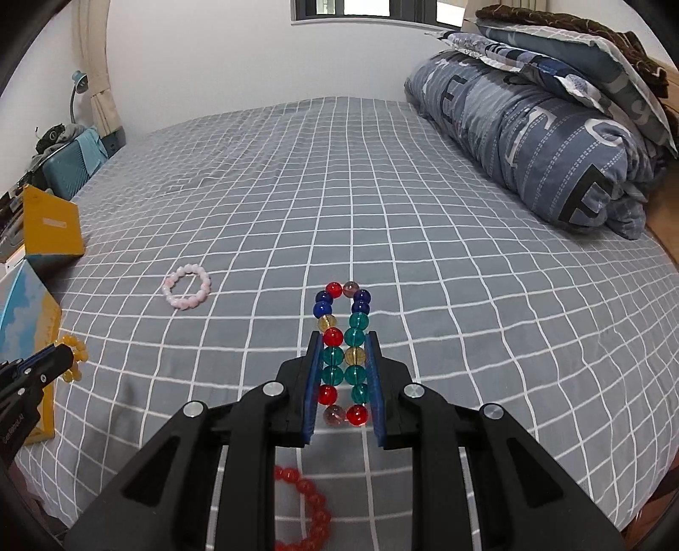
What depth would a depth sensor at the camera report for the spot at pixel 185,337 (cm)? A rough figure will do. 22
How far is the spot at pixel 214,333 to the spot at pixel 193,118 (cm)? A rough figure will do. 116
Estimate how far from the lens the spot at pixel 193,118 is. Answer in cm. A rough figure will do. 88
